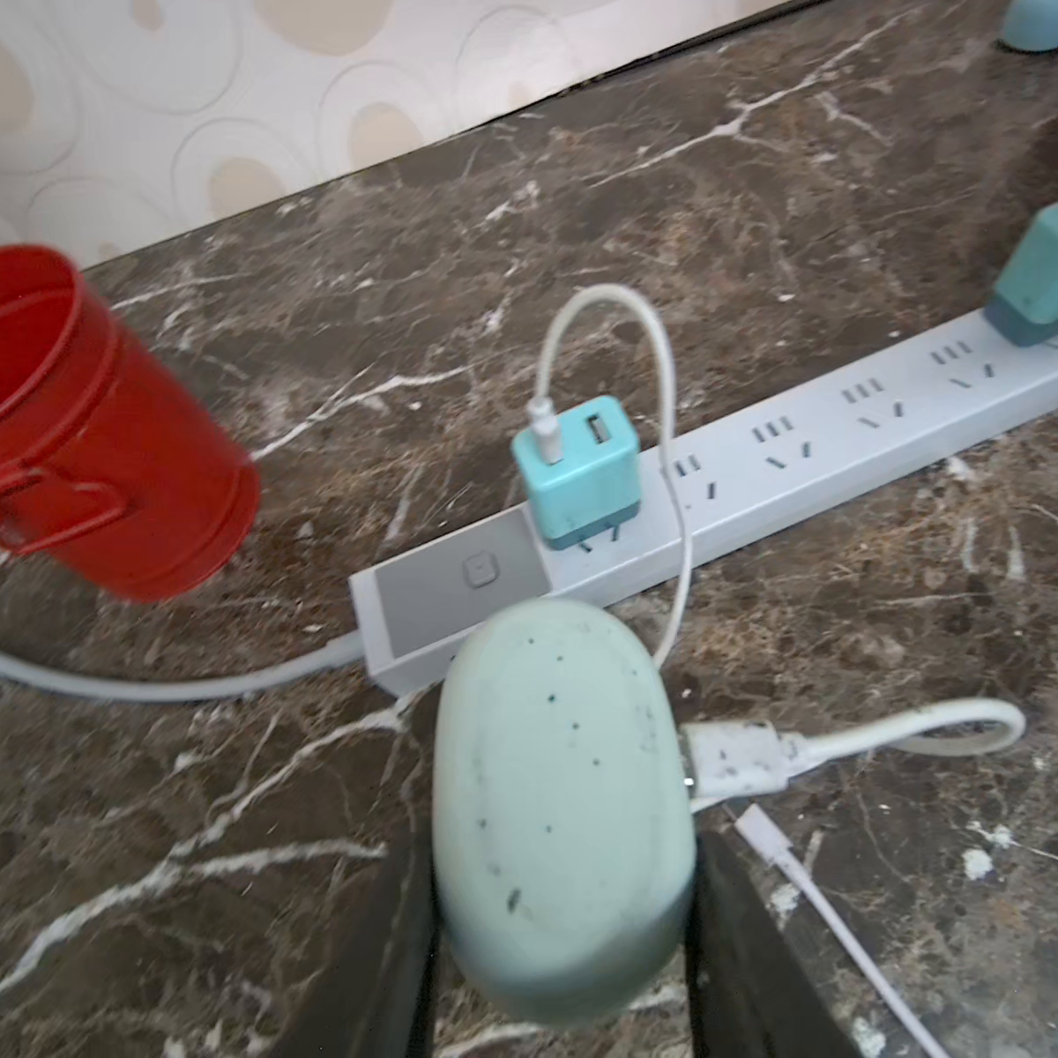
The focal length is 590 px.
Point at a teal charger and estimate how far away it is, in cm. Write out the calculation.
Pixel: (584, 490)
Endpoints: (557, 415), (607, 528)
Apparent span = sqrt((607 - 557)**2 + (528 - 415)**2) = 124 px
Real span ~ 4.6 cm
Distance from the camera = focal length * real span / apparent span = 590 * 4.6 / 124 = 21.9 cm
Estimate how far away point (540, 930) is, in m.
0.075
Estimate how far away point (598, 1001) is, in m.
0.075
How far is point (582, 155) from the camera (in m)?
0.400
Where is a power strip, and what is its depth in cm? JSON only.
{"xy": [949, 387], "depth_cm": 24.3}
